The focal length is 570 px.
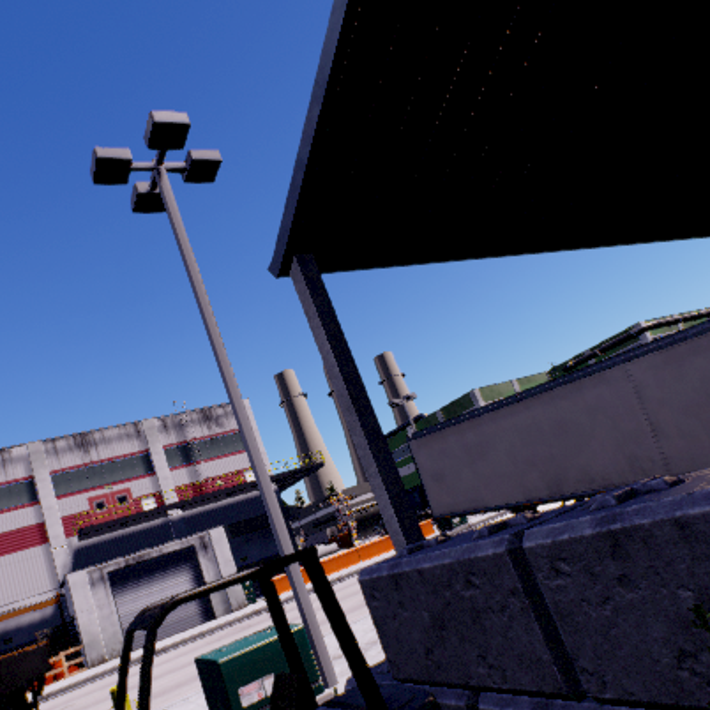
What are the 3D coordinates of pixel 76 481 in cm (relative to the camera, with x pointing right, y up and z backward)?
(-1960, -894, -3680)

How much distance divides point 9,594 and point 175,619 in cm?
1195

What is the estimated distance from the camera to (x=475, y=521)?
36.1m

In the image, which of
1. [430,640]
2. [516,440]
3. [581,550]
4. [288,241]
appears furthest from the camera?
[516,440]

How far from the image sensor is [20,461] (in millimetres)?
35448

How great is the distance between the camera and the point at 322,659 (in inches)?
324

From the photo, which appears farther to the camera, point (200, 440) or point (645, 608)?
point (200, 440)

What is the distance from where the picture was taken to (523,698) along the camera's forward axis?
11.8 feet

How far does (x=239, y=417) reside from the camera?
935 centimetres

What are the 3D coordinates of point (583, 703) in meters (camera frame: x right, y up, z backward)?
(1.29, -2.02, -3.23)

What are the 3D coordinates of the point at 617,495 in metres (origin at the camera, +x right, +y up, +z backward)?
(1.40, -0.79, -3.21)

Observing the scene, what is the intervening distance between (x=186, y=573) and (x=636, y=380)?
26716 millimetres

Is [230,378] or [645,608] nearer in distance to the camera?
[645,608]

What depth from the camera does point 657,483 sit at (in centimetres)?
318

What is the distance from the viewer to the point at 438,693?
13.9ft

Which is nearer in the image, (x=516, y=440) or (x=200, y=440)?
(x=516, y=440)

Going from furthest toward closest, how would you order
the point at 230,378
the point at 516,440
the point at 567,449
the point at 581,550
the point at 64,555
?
the point at 64,555
the point at 516,440
the point at 567,449
the point at 230,378
the point at 581,550

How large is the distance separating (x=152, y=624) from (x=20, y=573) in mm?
38242

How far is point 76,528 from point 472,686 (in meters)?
38.4

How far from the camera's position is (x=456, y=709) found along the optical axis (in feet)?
13.2

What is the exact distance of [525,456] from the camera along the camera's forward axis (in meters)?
14.9

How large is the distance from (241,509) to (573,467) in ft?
106

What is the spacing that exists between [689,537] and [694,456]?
34.3 feet
